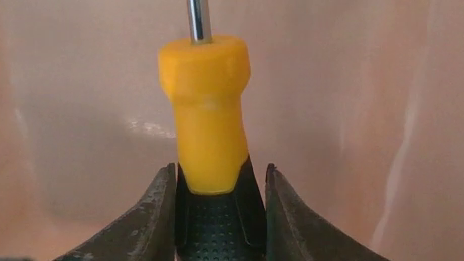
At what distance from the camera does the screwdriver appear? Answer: 11.2 cm.
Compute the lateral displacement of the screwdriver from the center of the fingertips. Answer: Left 0.5 cm.
